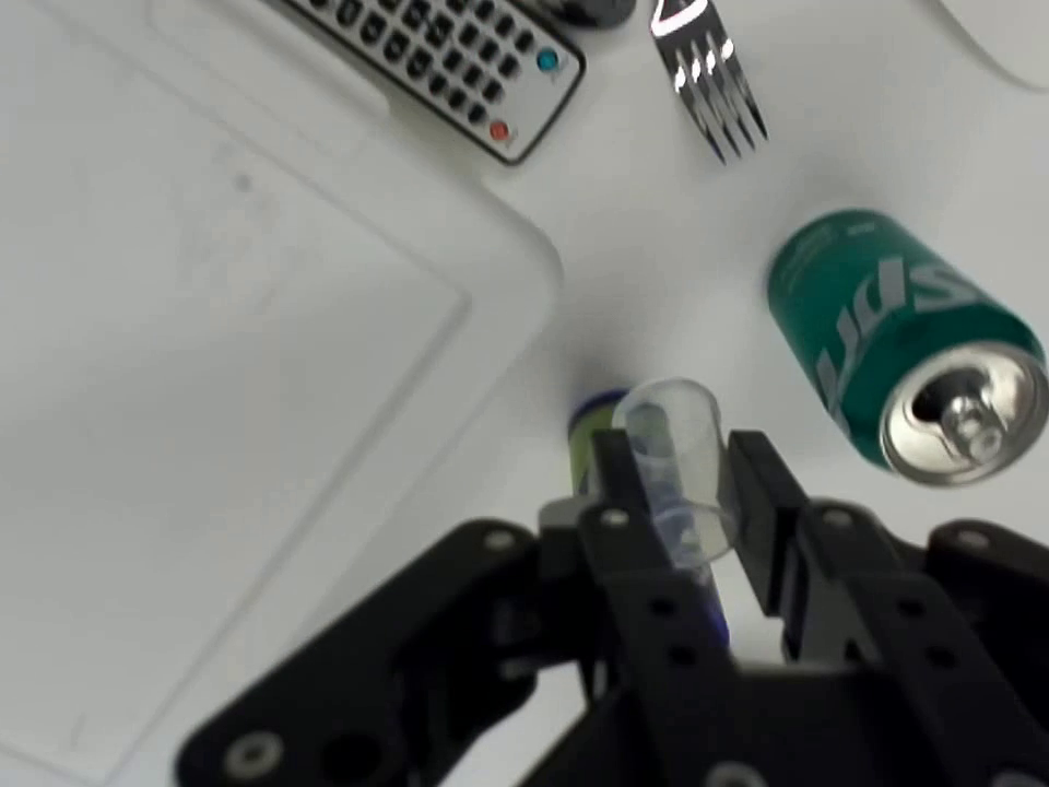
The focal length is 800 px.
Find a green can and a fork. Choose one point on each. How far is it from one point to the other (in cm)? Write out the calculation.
Green can: at (920, 356), depth ~ 24.5 cm
Fork: at (711, 100), depth ~ 31.2 cm
Gap across the image ~ 11.4 cm
Depth gap = 31.2 - 24.5 = 6.7 cm
Total distance = sqrt(gap across the image**2 + depth gap**2) = sqrt(11.4**2 + 6.7**2) = 13.2 cm
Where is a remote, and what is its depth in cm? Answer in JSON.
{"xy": [468, 53], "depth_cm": 28.8}
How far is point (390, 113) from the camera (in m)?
0.204
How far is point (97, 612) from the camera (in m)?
0.292
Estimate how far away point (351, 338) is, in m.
0.234
